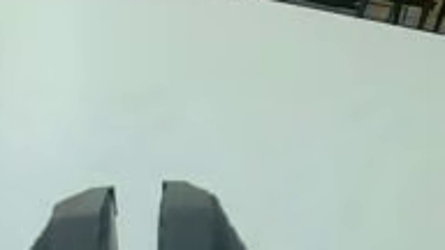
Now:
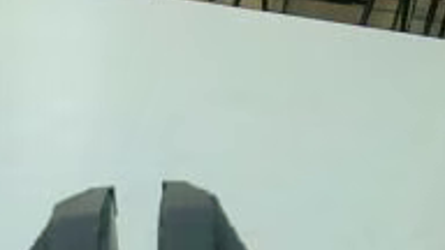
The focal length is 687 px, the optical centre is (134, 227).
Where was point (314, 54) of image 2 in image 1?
[303, 41]
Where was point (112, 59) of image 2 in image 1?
[97, 33]
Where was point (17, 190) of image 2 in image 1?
out of view
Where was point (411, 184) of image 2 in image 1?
[396, 167]
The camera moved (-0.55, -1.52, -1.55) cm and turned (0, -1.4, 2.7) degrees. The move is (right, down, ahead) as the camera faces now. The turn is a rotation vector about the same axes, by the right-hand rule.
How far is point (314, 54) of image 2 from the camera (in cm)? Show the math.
Match in image 1: (303, 41)
Lens distortion: small
With the camera's turn undone = (303, 41) rotated by (0, 1.4, -2.7) degrees = (312, 32)
Parallax in y = 32 − 54 = -22 px
Pixels from centre = 32 − 227 = -195 px
Depth = (focal length × move down − pixels from centre × move ahead) / parallax = (687 × (-1.52) − (-195) × (-1.55)) / (-22) = (-1044.24 − 302.25) / (-22) = -1346.49 / (-22) = 61.2 cm
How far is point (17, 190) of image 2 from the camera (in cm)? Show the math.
Match in image 1: out of view, so can't triangulate
Depth ≈ 36.7 cm
